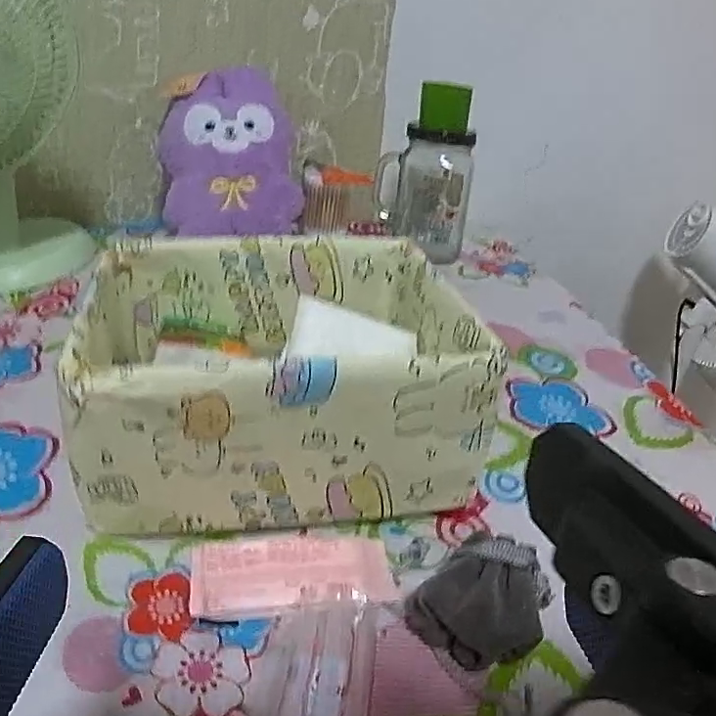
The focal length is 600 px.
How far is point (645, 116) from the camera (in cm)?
70.6
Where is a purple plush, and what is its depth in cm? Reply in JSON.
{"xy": [227, 139], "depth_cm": 55.6}
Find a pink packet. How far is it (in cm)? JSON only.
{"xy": [276, 572], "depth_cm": 26.0}
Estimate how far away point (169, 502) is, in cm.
26.5
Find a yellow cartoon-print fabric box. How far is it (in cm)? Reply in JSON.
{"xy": [244, 444], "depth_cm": 25.3}
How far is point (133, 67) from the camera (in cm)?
58.8
